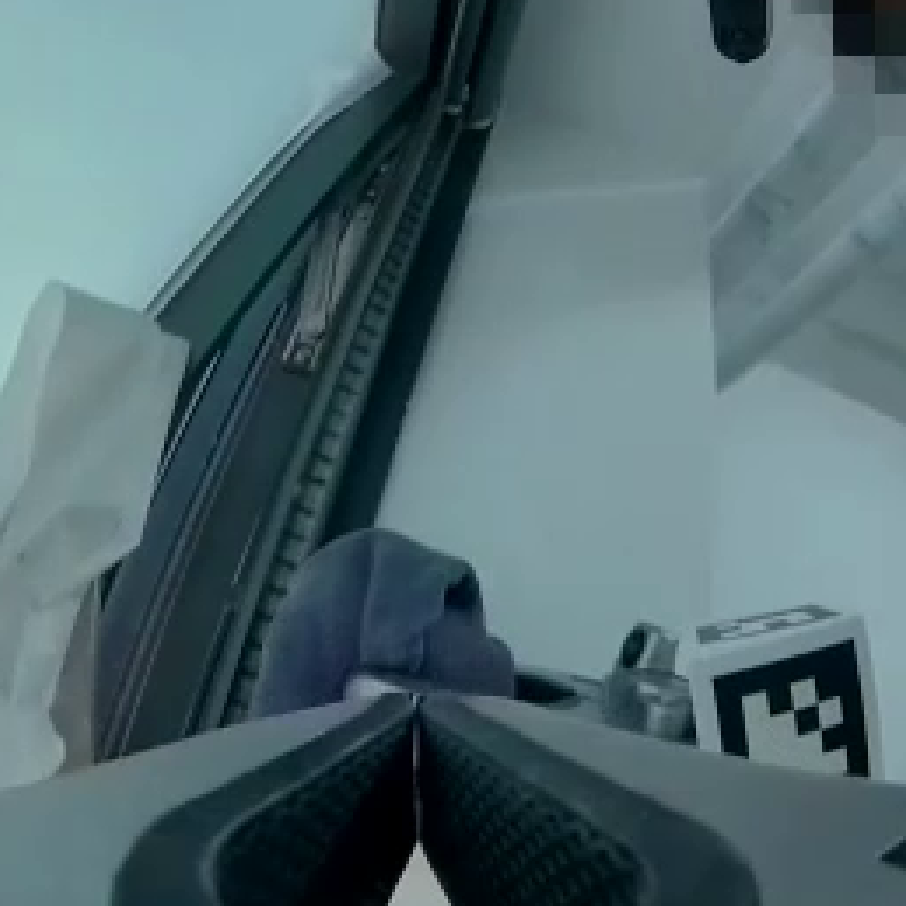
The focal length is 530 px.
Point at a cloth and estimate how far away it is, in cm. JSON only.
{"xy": [376, 620], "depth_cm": 20.2}
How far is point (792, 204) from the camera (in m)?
0.729
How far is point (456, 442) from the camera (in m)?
0.376
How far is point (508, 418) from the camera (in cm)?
38.9
